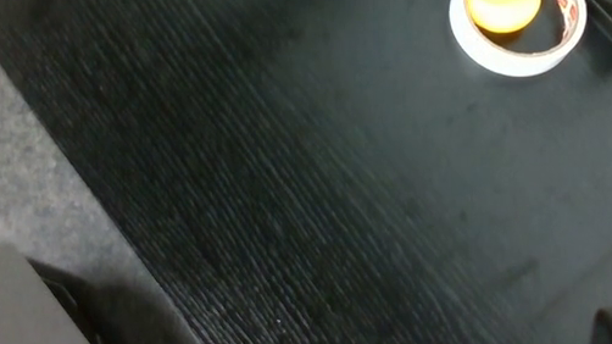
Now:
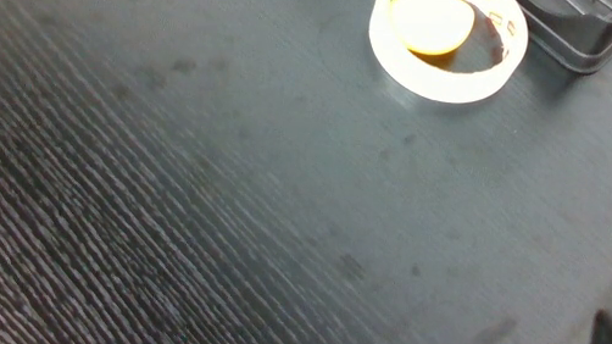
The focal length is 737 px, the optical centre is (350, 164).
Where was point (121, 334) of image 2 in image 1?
[241, 242]
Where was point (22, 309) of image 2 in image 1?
[173, 217]
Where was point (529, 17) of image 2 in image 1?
[591, 2]
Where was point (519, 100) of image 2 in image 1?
[571, 77]
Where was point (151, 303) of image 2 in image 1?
[263, 221]
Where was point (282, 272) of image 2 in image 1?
[360, 207]
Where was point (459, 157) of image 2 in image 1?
[511, 125]
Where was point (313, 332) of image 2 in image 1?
[380, 254]
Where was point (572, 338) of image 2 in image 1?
[582, 279]
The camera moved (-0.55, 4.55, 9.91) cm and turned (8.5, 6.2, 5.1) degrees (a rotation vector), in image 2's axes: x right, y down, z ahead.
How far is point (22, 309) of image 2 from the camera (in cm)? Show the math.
Match in image 1: (173, 217)
Lens distortion: small
Without the rotation = (173, 217) rotated by (-8.5, -6.2, -5.1) degrees = (91, 353)
Shift in x = 91 − 22 = 69 px
Pixels from centre = 91 − 350 = -259 px
Depth = (focal length × move right − pixels from centre × move ahead) ÷ shift = (737 × (-0.55) − (-259) × 9.91) ÷ 69 = (-405.35 − (-2566.69)) ÷ 69 = 2161.34 ÷ 69 = 31.3 cm
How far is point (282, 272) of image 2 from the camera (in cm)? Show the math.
Match in image 1: (360, 207)
Lens distortion: small
Without the rotation = (360, 207) rotated by (-8.5, -6.2, -5.1) degrees = (288, 321)
Shift in y = 321 − 272 = 49 px
Pixels from centre = 321 − 164 = 157 px
Depth = (focal length × move down − pixels from centre × move ahead) ÷ shift = (737 × 4.55 − 157 × 9.91) ÷ 49 = (3353.35 − 1555.87) ÷ 49 = 1797.48 ÷ 49 = 36.7 cm
